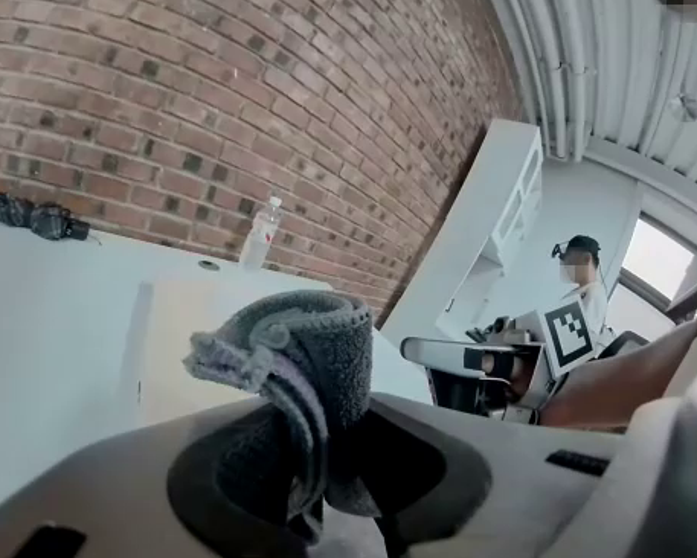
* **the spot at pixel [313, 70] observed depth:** 52.0 centimetres
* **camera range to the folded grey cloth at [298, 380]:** 7.2 centimetres
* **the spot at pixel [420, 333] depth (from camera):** 117.3 centimetres
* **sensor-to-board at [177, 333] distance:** 29.6 centimetres
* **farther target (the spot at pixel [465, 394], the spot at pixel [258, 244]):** The spot at pixel [258, 244]
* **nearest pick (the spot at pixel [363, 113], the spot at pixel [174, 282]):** The spot at pixel [174, 282]
